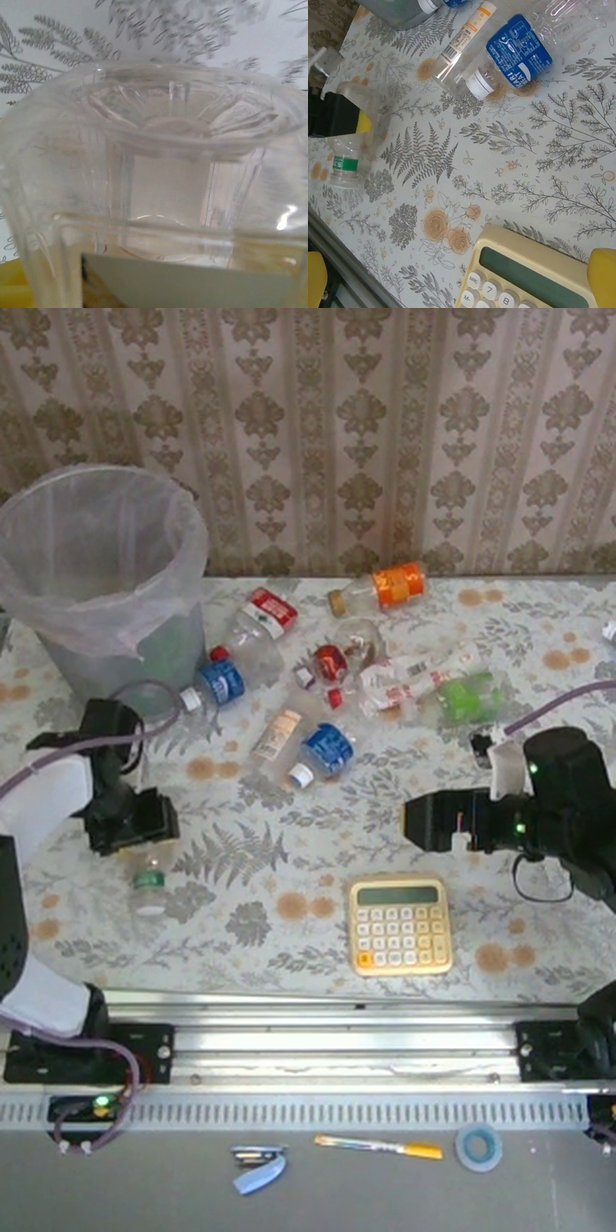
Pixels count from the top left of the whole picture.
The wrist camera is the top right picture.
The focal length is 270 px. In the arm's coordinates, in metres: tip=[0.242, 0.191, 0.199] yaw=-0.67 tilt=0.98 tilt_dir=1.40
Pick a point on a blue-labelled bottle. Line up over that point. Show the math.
Blue-labelled bottle: at (516, 51)
Where the gripper would land: (572, 264)
Gap right in the picture ~ -0.009 m
Gap up in the picture ~ 0.200 m
Picture right, in the arm's axes = (cos(yaw), sin(yaw)) = (cos(-0.67), sin(-0.67)) = (0.784, -0.621)
Picture up, in the arm's axes = (-sin(yaw), cos(yaw)) = (0.621, 0.784)
Move = gap right * picture right + gap up * picture up = -0.009 * (0.784, -0.621) + 0.200 * (0.621, 0.784) = (0.117, 0.162) m
Target = tip + move = (0.242, 0.191) + (0.117, 0.162) = (0.359, 0.353) m
Length of the move = sqrt(0.117**2 + 0.162**2) = 0.200 m
Lined up to begin with (within 0.02 m)? 0.200 >= 0.02, so no
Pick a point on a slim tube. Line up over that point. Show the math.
Slim tube: at (466, 34)
Where the gripper would land: (572, 264)
Gap right in the picture ~ -0.065 m
Gap up in the picture ~ 0.256 m
Picture right, in the arm's axes = (cos(yaw), sin(yaw)) = (cos(-0.67), sin(-0.67)) = (0.784, -0.621)
Picture up, in the arm's axes = (-sin(yaw), cos(yaw)) = (0.621, 0.784)
Move = gap right * picture right + gap up * picture up = -0.065 * (0.784, -0.621) + 0.256 * (0.621, 0.784) = (0.108, 0.241) m
Target = tip + move = (0.242, 0.191) + (0.108, 0.241) = (0.350, 0.432) m
Length of the move = sqrt(0.108**2 + 0.241**2) = 0.264 m
Lined up to begin with (within 0.02 m)? 0.264 >= 0.02, so no
